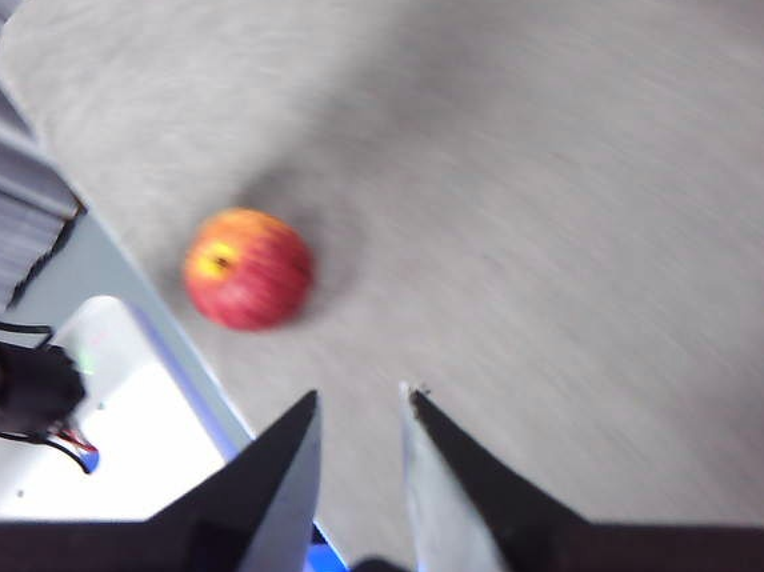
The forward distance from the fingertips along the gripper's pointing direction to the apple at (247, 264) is 199 millimeters.
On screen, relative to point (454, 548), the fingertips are higher.
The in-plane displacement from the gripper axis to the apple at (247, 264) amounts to 65 millimeters to the left and 35 millimeters down.
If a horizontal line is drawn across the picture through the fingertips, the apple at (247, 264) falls above it.
